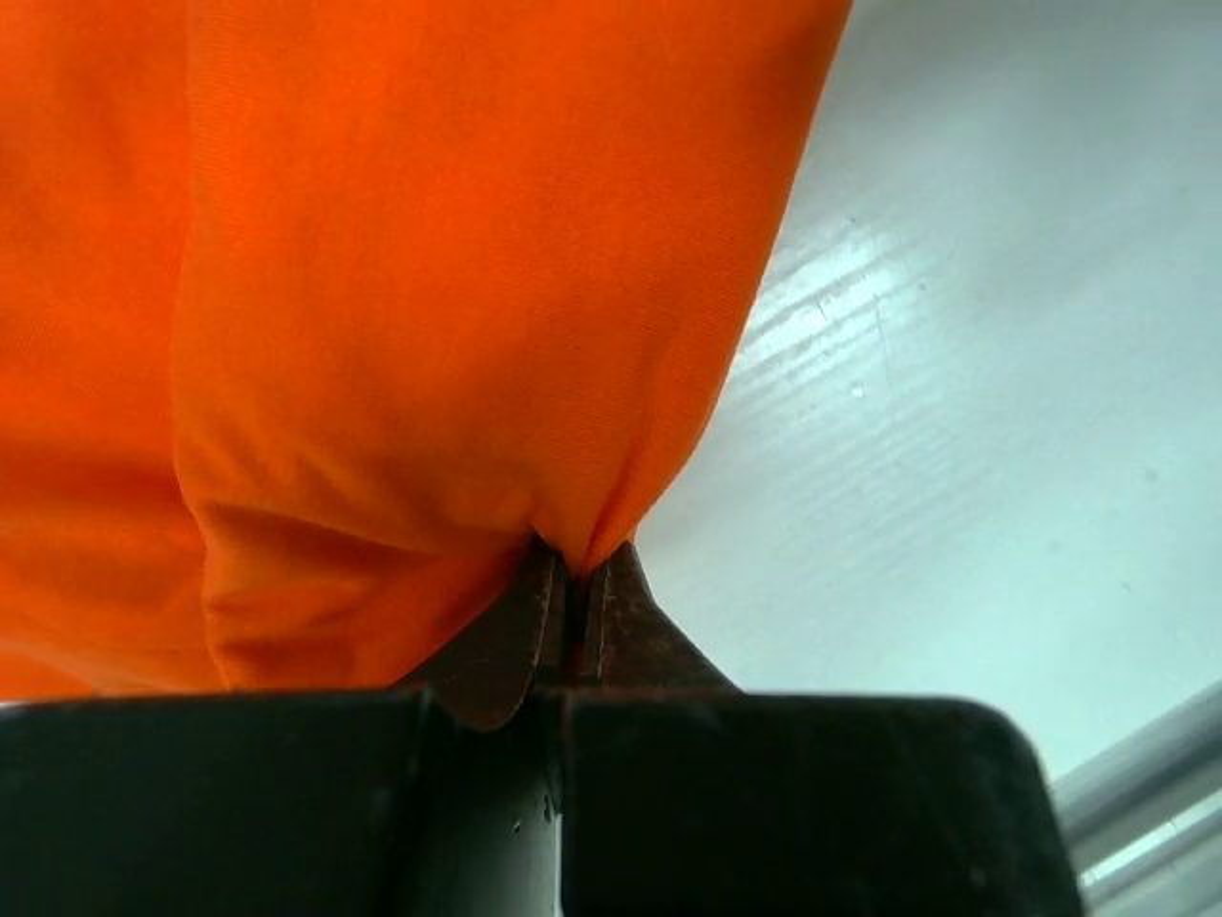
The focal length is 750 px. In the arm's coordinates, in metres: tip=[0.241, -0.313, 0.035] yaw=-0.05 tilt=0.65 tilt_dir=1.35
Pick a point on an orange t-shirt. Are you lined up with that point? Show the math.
Orange t-shirt: at (379, 285)
Where the gripper would land if lowered vertically: (578, 517)
Offset right in the image ~ -0.038 m
Offset up in the image ~ 0.051 m
Image right, in the arm's axes = (cos(yaw), sin(yaw)) = (cos(-0.05), sin(-0.05)) = (0.999, -0.050)
Image up, in the arm's axes = (-sin(yaw), cos(yaw)) = (0.050, 0.999)
Move = offset right * image right + offset up * image up = -0.038 * (0.999, -0.050) + 0.051 * (0.050, 0.999) = (-0.035, 0.053) m
Target = tip + move = (0.241, -0.313) + (-0.035, 0.053) = (0.206, -0.260) m
Distance to move = sqrt((-0.035)**2 + 0.053**2) = 0.064 m
Lined up (within 0.02 m)? 0.064 >= 0.02, so no
